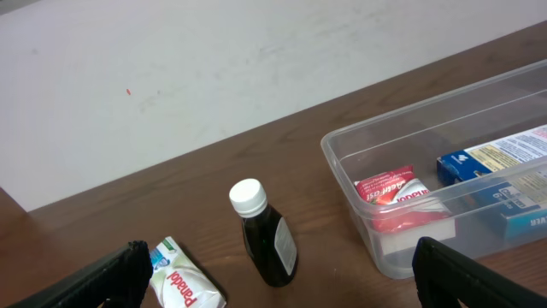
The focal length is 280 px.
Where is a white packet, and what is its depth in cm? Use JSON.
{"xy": [185, 290], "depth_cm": 27.3}
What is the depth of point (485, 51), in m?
0.58
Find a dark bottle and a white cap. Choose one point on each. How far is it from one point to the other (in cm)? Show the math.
Dark bottle: pixel (270, 246), depth ≈ 25.3 cm
White cap: pixel (248, 193), depth ≈ 23.7 cm
Difference in the image plane ≈ 5.4 cm
Depth difference = 25.3 - 23.7 = 1.6 cm
Total distance = sqrt(difference in the image plane^2 + depth difference^2) = sqrt(5.4^2 + 1.6^2) = 5.6 cm
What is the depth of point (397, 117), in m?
0.30
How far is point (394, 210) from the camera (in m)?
0.19
